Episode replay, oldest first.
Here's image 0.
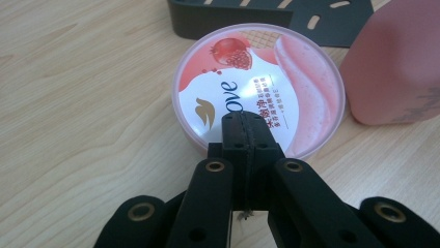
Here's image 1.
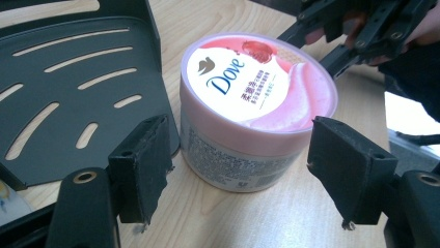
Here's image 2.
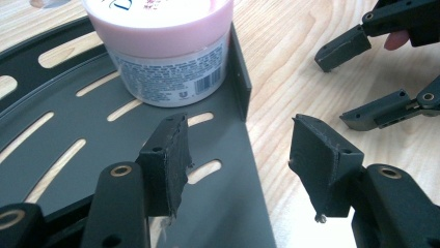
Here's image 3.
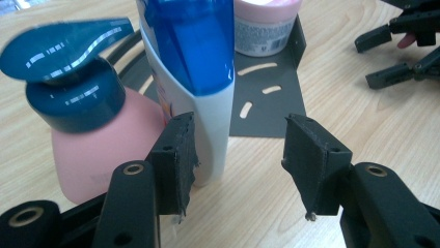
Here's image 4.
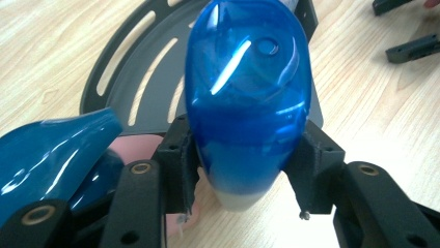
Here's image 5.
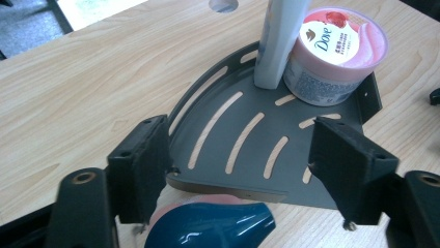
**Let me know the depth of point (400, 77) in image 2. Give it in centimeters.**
20.3 cm.

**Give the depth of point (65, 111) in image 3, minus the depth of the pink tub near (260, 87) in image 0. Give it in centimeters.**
-4.9 cm.

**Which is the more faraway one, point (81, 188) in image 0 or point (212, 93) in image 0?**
Point (81, 188) in image 0.

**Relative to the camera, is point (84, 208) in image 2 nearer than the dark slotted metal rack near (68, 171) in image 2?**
Yes.

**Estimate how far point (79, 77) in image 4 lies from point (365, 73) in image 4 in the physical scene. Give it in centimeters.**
31.6 cm.

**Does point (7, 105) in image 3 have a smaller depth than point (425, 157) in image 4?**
No.

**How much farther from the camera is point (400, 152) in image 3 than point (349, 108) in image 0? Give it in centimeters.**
3.2 cm.

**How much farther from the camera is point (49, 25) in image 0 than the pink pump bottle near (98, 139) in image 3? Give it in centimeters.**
14.4 cm.

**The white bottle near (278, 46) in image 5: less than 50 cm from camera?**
Yes.

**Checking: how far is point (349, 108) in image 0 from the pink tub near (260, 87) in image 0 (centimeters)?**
10.6 cm.

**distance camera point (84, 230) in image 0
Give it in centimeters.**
16.2 cm.

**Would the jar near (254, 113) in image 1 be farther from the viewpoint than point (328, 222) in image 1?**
No.

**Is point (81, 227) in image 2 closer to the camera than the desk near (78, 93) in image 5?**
Yes.

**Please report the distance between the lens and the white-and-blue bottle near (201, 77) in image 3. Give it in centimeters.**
9.9 cm.

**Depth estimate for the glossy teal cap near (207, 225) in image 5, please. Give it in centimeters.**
7.9 cm.

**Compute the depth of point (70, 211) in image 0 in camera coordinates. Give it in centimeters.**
16.8 cm.

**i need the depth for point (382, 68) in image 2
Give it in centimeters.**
21.0 cm.

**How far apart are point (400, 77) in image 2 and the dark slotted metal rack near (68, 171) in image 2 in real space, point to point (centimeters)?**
28.1 cm.

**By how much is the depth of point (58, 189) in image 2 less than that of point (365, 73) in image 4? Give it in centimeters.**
10.3 cm.

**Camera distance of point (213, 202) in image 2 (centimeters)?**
13.9 cm.

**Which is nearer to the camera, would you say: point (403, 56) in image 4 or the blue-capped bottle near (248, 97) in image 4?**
The blue-capped bottle near (248, 97) in image 4.

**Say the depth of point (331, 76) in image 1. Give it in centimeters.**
18.1 cm.

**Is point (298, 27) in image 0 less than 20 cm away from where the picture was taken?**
No.

